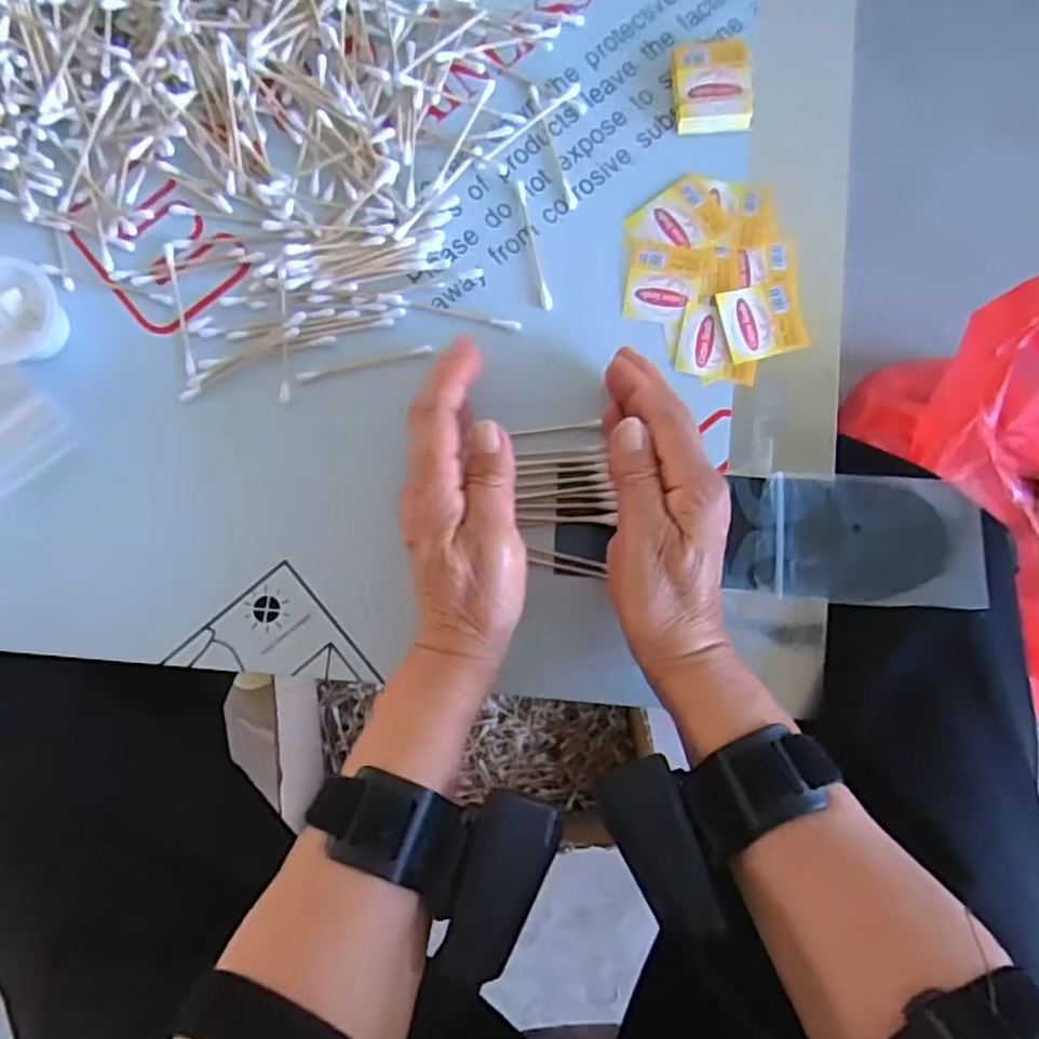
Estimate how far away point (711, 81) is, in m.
0.39
